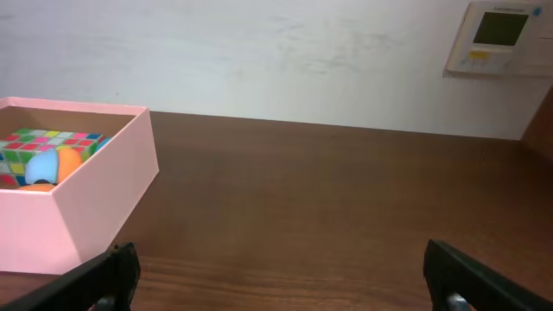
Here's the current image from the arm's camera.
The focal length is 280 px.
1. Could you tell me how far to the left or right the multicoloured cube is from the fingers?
31.8cm to the left.
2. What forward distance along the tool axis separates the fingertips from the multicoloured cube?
25.9cm.
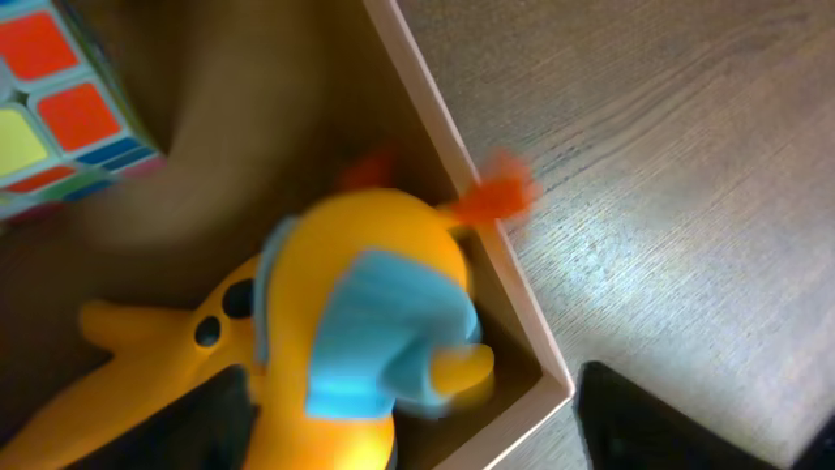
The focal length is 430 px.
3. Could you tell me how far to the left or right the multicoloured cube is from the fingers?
9.3cm to the left.
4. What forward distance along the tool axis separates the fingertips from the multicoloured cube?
4.4cm.
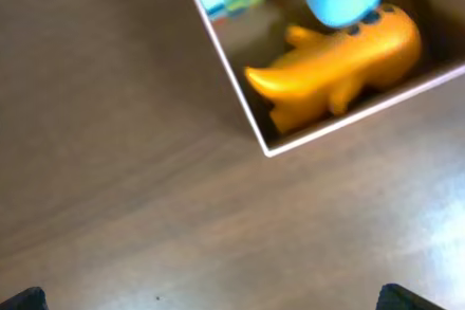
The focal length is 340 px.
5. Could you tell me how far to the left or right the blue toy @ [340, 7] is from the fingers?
9.8cm to the right.
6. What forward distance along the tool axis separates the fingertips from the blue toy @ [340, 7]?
22.9cm.
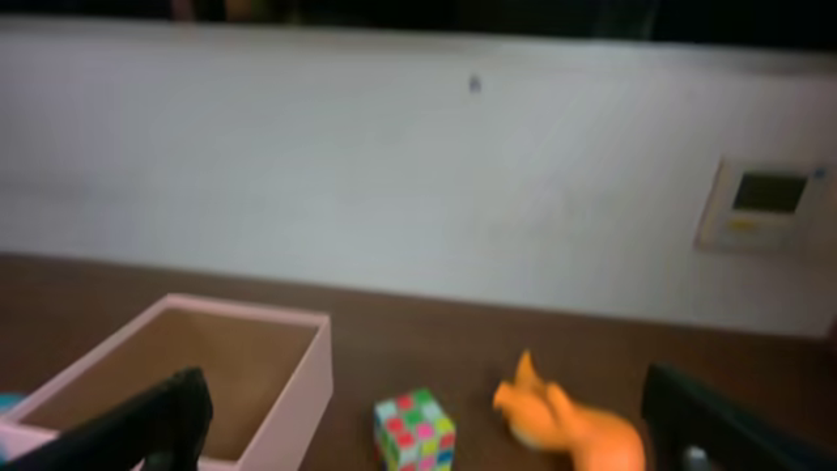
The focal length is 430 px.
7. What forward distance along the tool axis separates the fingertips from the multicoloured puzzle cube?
19.7cm.
